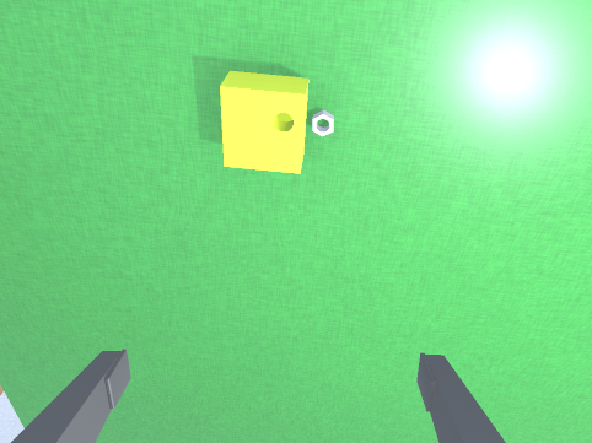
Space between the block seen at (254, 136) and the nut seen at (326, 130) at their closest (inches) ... 0.2
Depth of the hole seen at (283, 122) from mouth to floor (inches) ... 0.7
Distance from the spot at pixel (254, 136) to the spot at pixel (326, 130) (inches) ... 2.2
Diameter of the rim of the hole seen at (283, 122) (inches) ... 0.6
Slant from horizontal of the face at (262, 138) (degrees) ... 0
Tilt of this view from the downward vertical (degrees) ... 36
